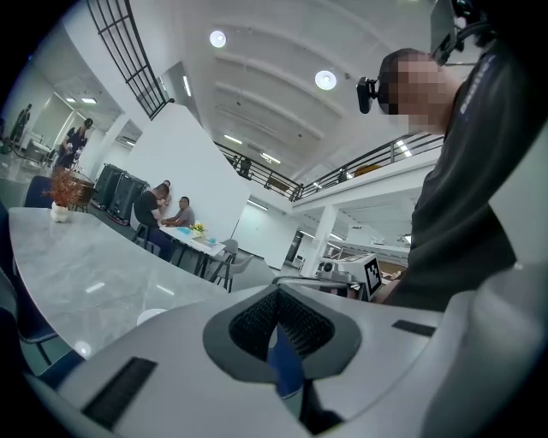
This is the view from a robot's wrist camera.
Which one is less deep in the scene, pixel (208, 169) or pixel (270, 253)? -> Pixel (208, 169).
Which one is less deep in the scene, pixel (215, 148) or pixel (288, 201)? -> Pixel (215, 148).
Which one is less deep in the scene, pixel (376, 171) or pixel (326, 202)? -> Pixel (376, 171).
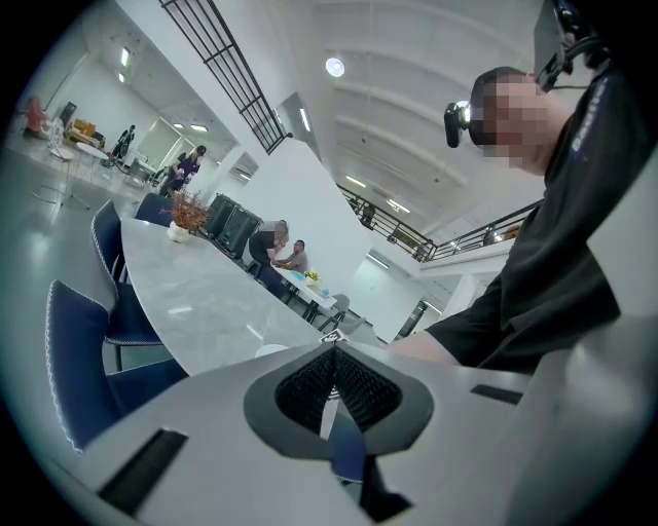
Which one is less deep in the scene, pixel (252, 165) or pixel (444, 300)? -> Pixel (252, 165).
Which one is less deep in the scene, pixel (283, 261) or pixel (449, 168)? -> Pixel (283, 261).
Which one is less deep in the scene, pixel (319, 320) or pixel (299, 236)? -> Pixel (319, 320).
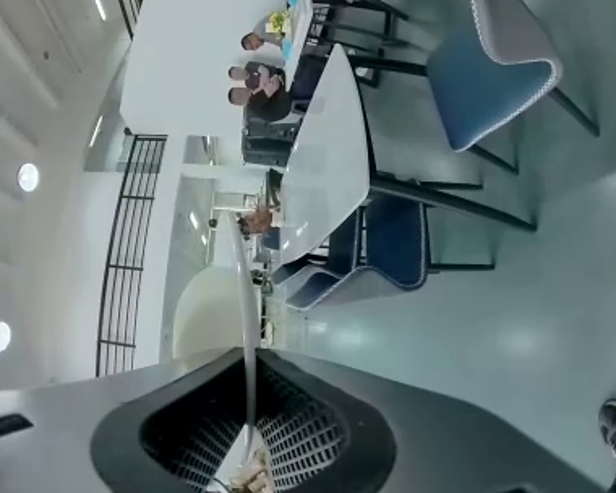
Which one is less deep in the scene, pixel (88, 347) or pixel (135, 185)? -> Pixel (88, 347).
Which one is less deep in the scene, pixel (146, 349) or pixel (402, 266)? -> Pixel (402, 266).
